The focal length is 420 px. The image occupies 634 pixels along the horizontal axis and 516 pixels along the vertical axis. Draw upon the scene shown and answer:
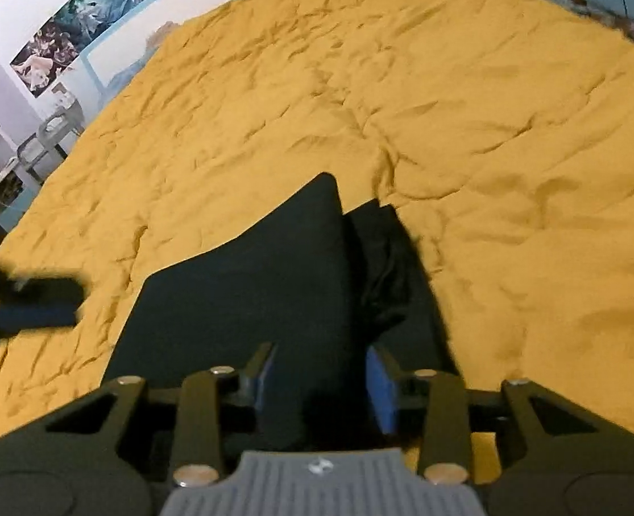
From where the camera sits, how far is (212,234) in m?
0.43

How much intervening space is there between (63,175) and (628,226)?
1.31 m

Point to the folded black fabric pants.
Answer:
(248, 290)

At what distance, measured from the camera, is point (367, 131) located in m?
0.42

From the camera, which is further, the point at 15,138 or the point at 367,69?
the point at 15,138

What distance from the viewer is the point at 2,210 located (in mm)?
1837

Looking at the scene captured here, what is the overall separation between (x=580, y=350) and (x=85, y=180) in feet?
3.87

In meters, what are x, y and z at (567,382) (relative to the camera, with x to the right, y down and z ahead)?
(0.105, 0.053, 0.152)

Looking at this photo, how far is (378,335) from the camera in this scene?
184mm

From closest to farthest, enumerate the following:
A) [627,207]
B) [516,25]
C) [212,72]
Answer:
[627,207] < [516,25] < [212,72]

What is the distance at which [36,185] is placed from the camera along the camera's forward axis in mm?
1725

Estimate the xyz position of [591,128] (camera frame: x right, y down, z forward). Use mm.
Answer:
(196, -92, 250)

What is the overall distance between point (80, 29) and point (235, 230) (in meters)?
1.93

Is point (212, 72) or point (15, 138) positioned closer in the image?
point (212, 72)

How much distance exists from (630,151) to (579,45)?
0.695ft

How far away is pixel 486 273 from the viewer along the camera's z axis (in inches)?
8.76

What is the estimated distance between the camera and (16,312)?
0.16m

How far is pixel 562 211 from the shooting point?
0.22 meters
